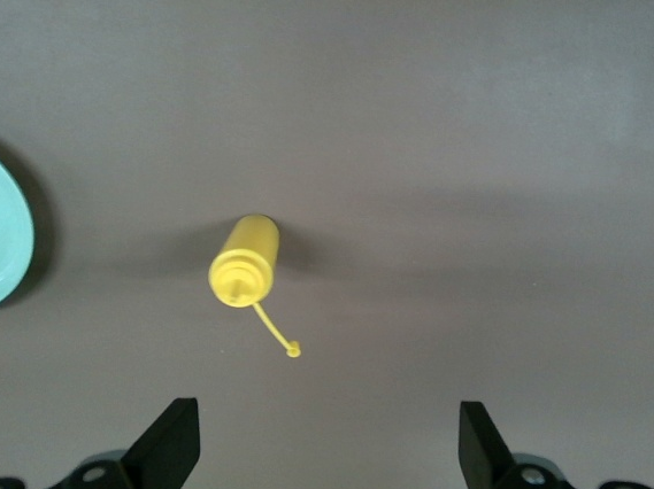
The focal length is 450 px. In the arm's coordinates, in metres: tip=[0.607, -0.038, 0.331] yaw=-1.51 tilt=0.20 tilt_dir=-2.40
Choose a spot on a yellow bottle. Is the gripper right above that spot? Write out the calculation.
Yellow bottle: at (243, 268)
Going straight down, the gripper lands at: (310, 223)
Error right in the picture ≈ -0.054 m
Error up in the picture ≈ -0.002 m
Picture right, in the arm's axes = (cos(yaw), sin(yaw)) = (cos(-1.51), sin(-1.51)) = (0.061, -0.998)
Picture up, in the arm's axes = (-sin(yaw), cos(yaw)) = (0.998, 0.061)
Move = error right × picture right + error up × picture up = -0.054 × (0.061, -0.998) + (-0.002) × (0.998, 0.061) = (-0.005, 0.054) m
Target = tip + move = (0.607, -0.038) + (-0.005, 0.054) = (0.602, 0.016) m
Length of the move = √((-0.005)² + 0.054²) = 0.054 m
Lined up (within 0.02 m)? 0.054 ≥ 0.02, so no
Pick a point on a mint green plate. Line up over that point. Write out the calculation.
Mint green plate: at (13, 235)
Going straight down, the gripper lands at: (310, 223)
Error right in the picture ≈ -0.291 m
Error up in the picture ≈ 0.001 m
Picture right, in the arm's axes = (cos(yaw), sin(yaw)) = (cos(-1.51), sin(-1.51)) = (0.061, -0.998)
Picture up, in the arm's axes = (-sin(yaw), cos(yaw)) = (0.998, 0.061)
Move = error right × picture right + error up × picture up = -0.291 × (0.061, -0.998) + 0.001 × (0.998, 0.061) = (-0.017, 0.290) m
Target = tip + move = (0.607, -0.038) + (-0.017, 0.290) = (0.590, 0.252) m
Length of the move = √((-0.017)² + 0.290²) = 0.290 m
Lined up before the move (within 0.02 m)? 0.290 ≥ 0.02, so no
